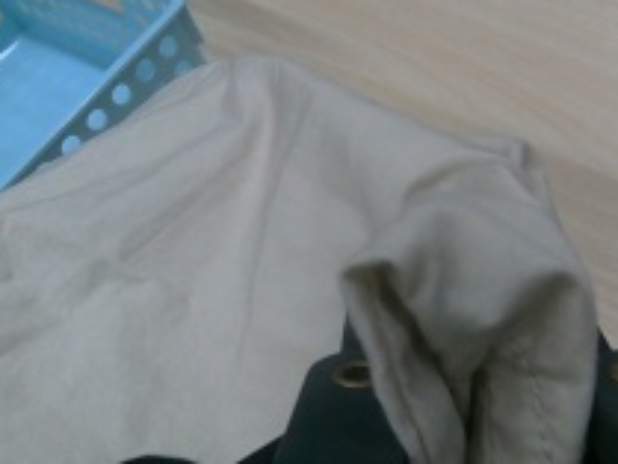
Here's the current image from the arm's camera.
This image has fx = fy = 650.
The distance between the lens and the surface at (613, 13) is 32 cm.
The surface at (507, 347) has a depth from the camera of 7 cm.
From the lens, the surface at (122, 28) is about 36 cm away.
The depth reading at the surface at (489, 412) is 7 cm.
